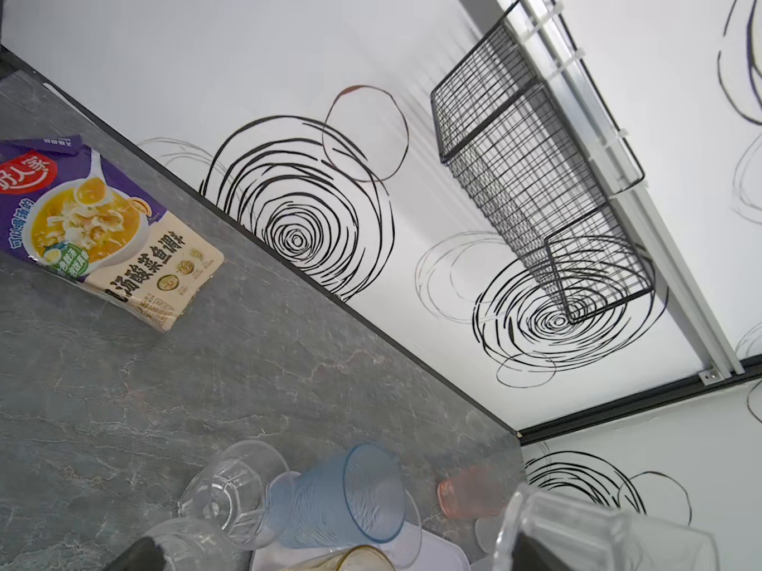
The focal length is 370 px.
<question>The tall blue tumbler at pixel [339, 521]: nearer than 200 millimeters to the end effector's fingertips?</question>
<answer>no</answer>
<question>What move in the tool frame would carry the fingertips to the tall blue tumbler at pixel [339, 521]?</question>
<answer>right 1 millimeter, down 192 millimeters, forward 160 millimeters</answer>
